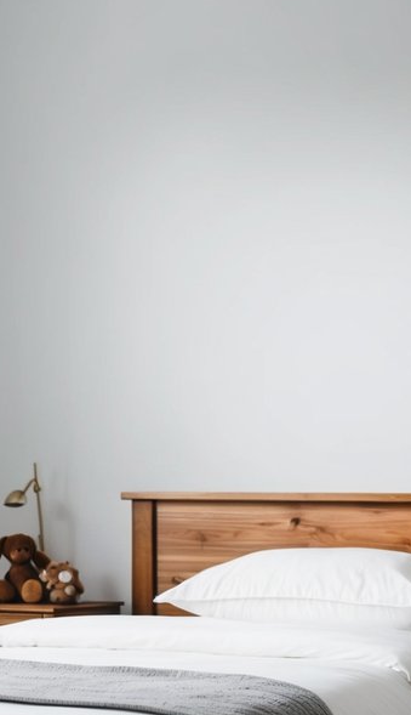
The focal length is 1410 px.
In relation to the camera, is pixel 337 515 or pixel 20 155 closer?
pixel 337 515

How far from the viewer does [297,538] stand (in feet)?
12.4

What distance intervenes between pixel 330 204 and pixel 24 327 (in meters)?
1.06

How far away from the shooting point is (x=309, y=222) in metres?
3.94

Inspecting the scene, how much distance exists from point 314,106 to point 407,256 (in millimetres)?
517

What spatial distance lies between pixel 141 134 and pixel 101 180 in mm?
186

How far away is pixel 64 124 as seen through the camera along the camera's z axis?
4350 mm

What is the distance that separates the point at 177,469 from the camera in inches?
161

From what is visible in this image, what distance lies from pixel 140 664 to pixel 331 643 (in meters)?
0.39

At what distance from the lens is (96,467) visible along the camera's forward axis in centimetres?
420

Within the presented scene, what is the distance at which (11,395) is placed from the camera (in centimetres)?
436

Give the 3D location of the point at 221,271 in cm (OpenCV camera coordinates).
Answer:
(4, -25, 406)

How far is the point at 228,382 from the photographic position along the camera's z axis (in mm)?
4024

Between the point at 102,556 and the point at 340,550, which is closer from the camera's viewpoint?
the point at 340,550

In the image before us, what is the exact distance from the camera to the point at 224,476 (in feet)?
13.1

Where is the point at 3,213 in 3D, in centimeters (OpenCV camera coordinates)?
(-64, -45, 443)

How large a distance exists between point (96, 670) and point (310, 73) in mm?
2027

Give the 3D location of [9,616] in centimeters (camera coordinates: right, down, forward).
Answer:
(-54, 71, 385)

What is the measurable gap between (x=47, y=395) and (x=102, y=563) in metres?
0.55

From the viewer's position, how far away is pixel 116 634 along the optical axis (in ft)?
10.1
